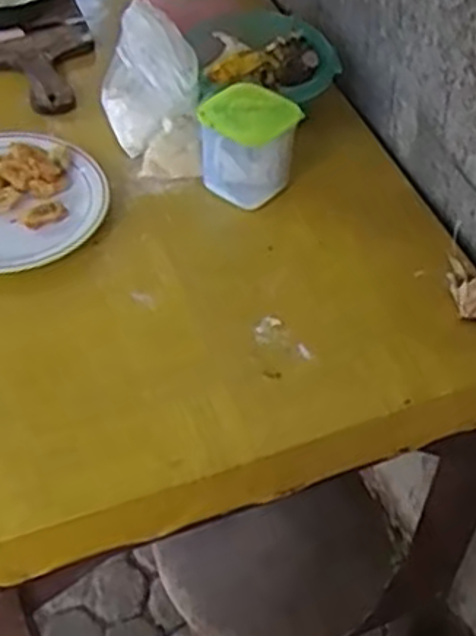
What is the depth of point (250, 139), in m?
0.965
